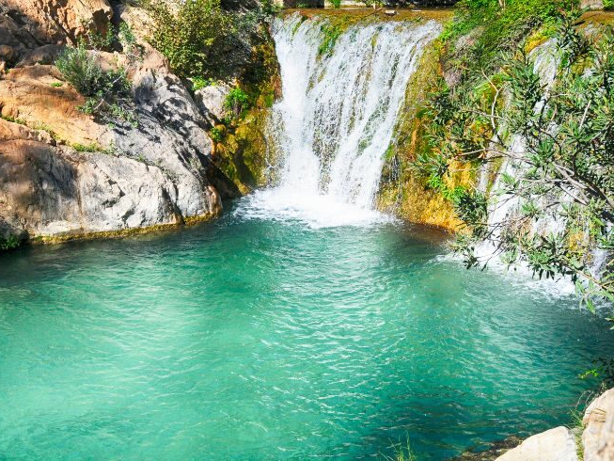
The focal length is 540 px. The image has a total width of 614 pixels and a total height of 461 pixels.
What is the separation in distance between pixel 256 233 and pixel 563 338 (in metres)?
8.45

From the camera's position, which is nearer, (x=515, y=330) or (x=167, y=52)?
(x=515, y=330)

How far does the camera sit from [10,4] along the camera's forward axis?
17.8m

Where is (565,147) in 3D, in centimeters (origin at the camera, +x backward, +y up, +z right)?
(-582, 87, 268)

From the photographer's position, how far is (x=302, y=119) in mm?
20708

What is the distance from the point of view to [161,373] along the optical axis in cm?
892

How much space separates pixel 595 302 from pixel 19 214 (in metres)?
14.1

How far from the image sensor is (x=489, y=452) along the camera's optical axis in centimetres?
704

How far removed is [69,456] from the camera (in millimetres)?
6999

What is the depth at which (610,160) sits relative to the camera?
5.69 metres

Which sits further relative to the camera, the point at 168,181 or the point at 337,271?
the point at 168,181

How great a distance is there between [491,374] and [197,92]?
14921 millimetres

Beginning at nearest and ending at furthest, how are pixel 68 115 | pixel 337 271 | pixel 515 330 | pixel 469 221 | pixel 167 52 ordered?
pixel 469 221 < pixel 515 330 < pixel 337 271 < pixel 68 115 < pixel 167 52

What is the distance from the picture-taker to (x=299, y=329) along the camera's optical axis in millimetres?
10390

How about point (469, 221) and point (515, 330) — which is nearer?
point (469, 221)

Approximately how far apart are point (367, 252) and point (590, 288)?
8.68 meters

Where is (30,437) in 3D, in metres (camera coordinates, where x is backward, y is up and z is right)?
(-7.33, -2.87, -3.83)

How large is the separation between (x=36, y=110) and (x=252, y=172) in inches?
296

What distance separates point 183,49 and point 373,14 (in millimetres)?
7631

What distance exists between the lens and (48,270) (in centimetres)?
1287

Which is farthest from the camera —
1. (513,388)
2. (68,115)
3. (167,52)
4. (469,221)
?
(167,52)

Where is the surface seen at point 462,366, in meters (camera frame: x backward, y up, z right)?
(-9.33, -2.29, 2.61)

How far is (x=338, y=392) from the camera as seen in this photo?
853 centimetres
